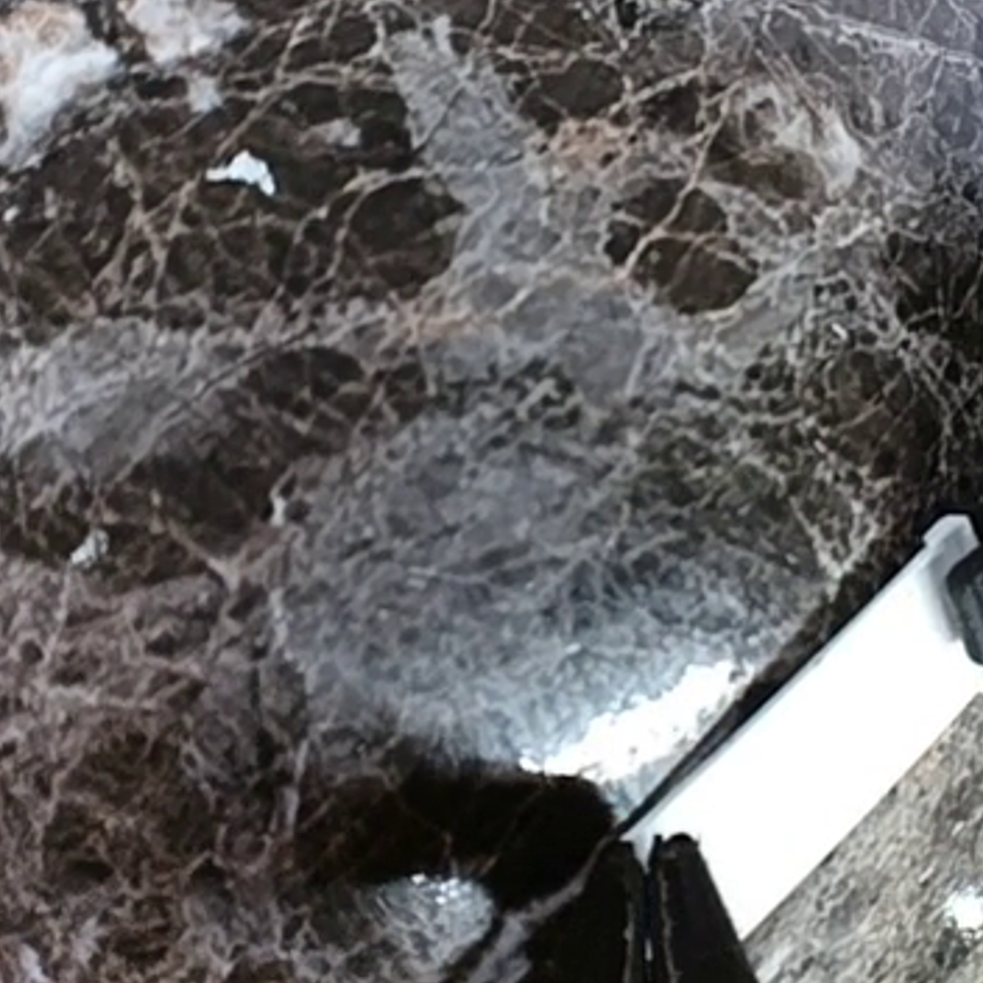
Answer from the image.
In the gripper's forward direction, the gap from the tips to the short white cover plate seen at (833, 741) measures 0.8 inches.
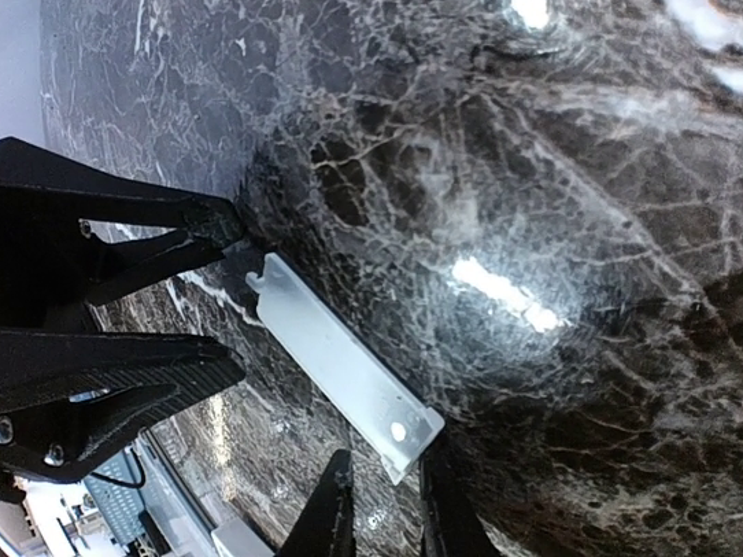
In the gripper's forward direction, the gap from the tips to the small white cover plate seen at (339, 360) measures 0.8 inches.
